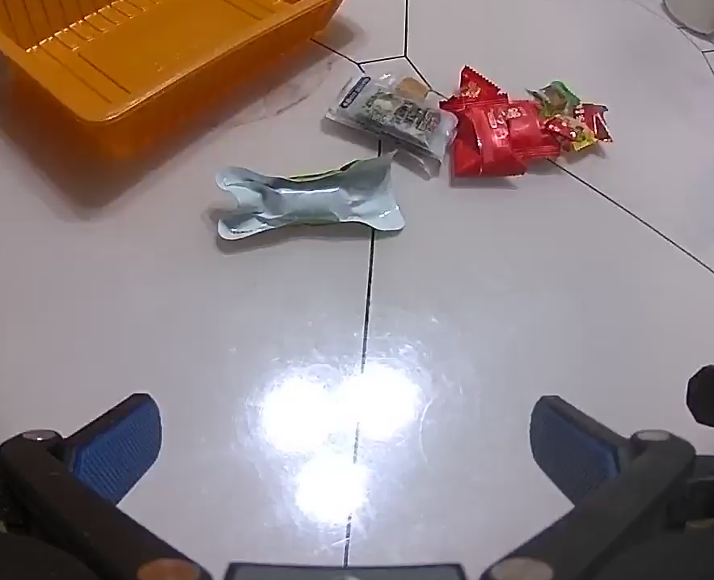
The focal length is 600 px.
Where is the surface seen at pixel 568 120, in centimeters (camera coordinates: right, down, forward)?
(16.9, -13.2, 44.5)

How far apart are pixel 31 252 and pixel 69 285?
36 millimetres

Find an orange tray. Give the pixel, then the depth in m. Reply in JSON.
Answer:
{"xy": [168, 2], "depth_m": 0.465}

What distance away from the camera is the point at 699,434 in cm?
33.7

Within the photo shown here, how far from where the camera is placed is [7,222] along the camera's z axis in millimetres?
334

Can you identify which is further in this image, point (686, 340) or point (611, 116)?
point (611, 116)

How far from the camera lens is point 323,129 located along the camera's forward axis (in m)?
0.416

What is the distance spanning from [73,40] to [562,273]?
0.418 metres

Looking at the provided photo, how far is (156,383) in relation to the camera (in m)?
0.304

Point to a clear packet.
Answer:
(390, 120)

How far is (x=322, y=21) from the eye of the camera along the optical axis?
1.482ft

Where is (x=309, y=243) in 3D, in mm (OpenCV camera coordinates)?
(-29, -29, 365)

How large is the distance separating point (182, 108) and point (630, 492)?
1.237 ft

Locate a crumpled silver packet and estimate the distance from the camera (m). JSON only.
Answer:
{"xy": [310, 201], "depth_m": 0.354}

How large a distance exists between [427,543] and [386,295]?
0.474 feet

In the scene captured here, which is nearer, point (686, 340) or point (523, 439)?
point (523, 439)

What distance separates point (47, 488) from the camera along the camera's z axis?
0.076 m

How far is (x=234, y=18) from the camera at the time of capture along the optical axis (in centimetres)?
46.5

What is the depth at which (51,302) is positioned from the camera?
0.315 metres

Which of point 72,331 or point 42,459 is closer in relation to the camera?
point 42,459

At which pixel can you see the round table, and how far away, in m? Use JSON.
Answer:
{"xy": [524, 294], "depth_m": 0.372}
